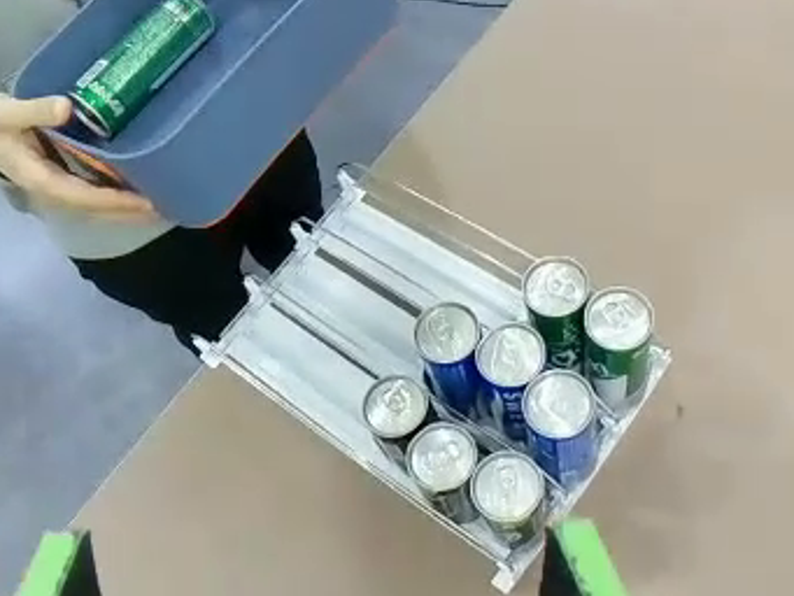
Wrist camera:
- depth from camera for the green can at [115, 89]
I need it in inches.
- It's 24.6in away.
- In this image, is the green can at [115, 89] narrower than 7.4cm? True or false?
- true
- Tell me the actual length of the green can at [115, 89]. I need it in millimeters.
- It comes to about 136mm.
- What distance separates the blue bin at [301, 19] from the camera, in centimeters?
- That's 54.5cm.
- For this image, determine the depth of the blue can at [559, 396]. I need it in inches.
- Depth: 22.5in.
